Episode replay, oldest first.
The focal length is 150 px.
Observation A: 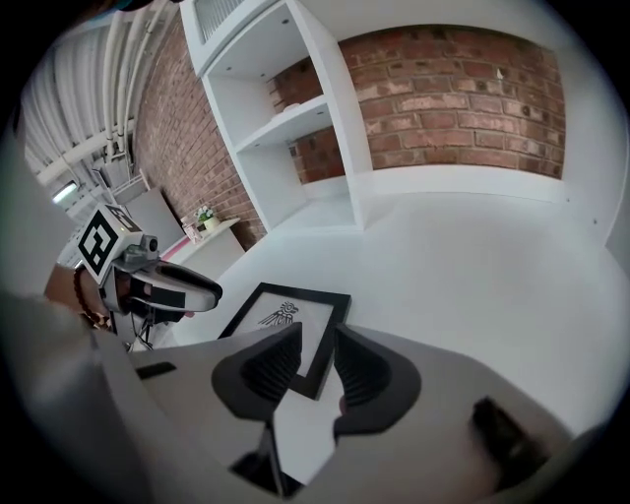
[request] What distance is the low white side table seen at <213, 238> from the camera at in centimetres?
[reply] 80.9 centimeters.
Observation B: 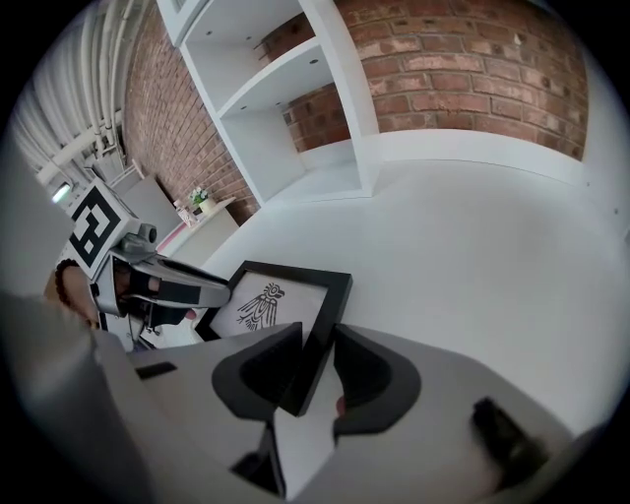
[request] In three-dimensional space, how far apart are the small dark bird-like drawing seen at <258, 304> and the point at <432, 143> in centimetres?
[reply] 50.6 centimeters.
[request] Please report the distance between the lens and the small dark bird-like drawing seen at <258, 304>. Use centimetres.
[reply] 14.1 centimeters.
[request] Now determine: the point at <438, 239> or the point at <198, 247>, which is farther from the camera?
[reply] The point at <198, 247>.
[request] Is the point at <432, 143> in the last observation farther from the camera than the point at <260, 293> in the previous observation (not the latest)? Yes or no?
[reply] Yes.
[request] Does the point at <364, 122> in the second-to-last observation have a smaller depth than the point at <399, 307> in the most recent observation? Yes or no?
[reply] No.
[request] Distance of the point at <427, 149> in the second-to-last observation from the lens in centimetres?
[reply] 35.8 centimeters.
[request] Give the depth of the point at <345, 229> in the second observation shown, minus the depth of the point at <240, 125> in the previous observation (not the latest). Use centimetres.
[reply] -9.7 centimeters.
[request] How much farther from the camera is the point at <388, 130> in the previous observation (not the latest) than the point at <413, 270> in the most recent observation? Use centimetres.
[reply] 24.9 centimeters.
